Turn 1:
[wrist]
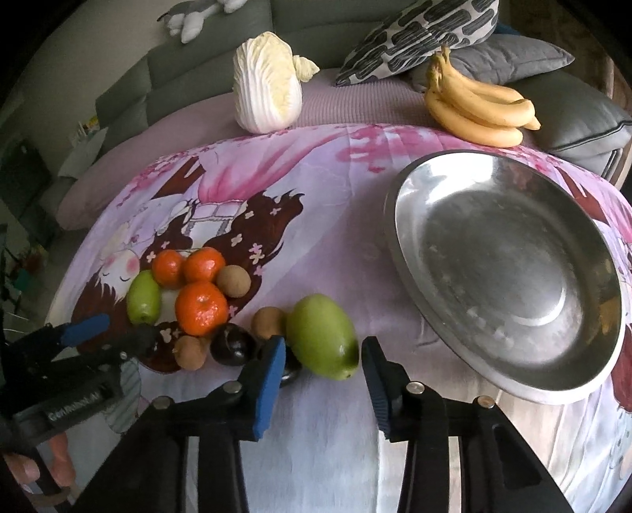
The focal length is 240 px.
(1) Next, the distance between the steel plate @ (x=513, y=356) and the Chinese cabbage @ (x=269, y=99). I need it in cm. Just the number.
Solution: 42.4
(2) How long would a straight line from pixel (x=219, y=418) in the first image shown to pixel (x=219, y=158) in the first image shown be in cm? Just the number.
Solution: 37.0
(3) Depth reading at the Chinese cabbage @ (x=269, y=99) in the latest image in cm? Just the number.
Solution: 29.1
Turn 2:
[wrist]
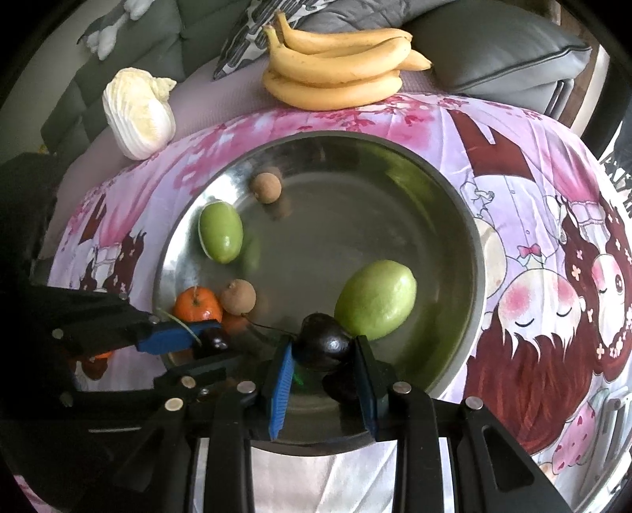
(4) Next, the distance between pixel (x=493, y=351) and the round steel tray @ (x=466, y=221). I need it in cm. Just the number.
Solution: 8.9
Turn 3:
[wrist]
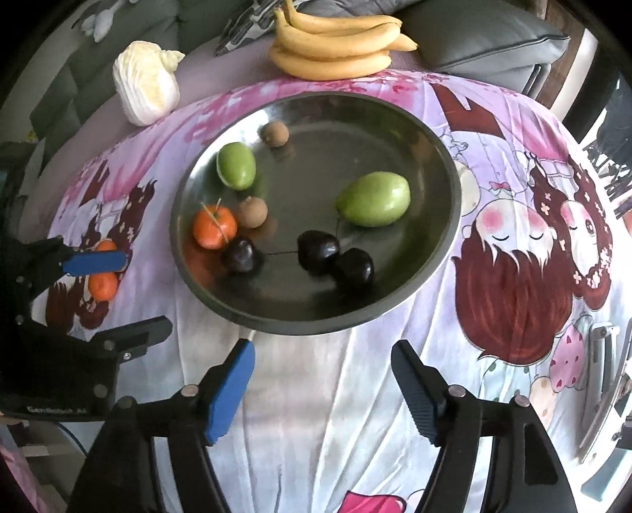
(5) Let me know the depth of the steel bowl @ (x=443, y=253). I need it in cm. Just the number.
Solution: 13.7
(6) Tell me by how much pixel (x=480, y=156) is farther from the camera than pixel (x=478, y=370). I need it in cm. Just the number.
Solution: 4.8
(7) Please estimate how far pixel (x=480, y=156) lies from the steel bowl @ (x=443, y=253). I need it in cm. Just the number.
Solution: 15.5
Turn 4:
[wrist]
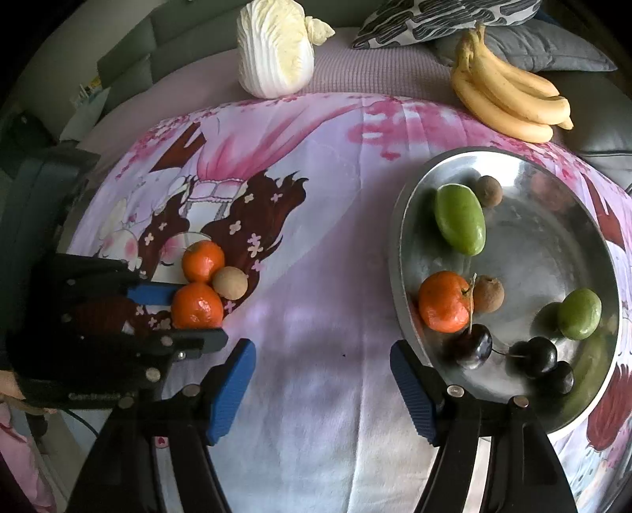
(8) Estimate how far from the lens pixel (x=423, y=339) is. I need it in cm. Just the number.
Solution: 12.4
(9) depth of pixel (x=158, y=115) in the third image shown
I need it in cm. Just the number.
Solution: 29.5
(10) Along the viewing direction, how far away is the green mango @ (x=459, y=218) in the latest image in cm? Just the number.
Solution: 14.2
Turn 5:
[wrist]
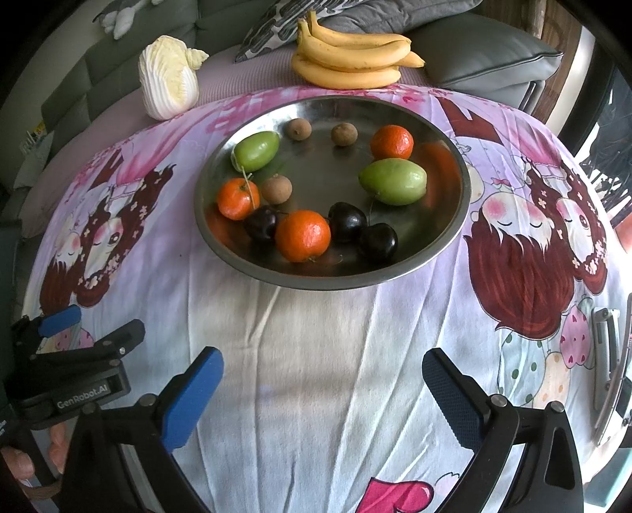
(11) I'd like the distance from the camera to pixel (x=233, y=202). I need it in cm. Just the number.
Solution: 18.1
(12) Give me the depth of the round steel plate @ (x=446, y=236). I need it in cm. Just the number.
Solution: 14.1
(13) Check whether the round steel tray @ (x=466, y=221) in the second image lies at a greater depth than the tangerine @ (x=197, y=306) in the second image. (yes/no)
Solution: No
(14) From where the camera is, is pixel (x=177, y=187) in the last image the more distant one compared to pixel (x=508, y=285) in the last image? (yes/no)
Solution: Yes
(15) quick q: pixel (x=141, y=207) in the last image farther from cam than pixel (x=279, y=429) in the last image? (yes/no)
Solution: Yes
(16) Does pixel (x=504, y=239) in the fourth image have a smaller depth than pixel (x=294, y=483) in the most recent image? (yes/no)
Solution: No
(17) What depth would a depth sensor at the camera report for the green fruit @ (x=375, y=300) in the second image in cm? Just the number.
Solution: 12.5
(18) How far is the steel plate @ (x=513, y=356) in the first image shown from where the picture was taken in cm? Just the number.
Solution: 11.8
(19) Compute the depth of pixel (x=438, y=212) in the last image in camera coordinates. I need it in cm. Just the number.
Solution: 17.4
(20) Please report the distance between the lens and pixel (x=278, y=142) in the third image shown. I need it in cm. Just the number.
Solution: 21.6
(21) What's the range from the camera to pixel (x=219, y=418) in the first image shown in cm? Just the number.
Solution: 6.1
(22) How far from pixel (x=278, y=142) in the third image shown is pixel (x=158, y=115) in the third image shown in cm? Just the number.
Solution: 31.4
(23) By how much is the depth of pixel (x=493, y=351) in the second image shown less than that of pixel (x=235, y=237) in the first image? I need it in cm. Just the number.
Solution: 9.2
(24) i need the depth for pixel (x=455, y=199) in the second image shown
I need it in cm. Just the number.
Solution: 13.7
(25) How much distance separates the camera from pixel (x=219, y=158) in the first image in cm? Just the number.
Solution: 32.2
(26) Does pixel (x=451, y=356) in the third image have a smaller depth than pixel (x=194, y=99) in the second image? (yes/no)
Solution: Yes
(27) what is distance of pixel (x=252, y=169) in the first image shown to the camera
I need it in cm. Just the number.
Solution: 27.9
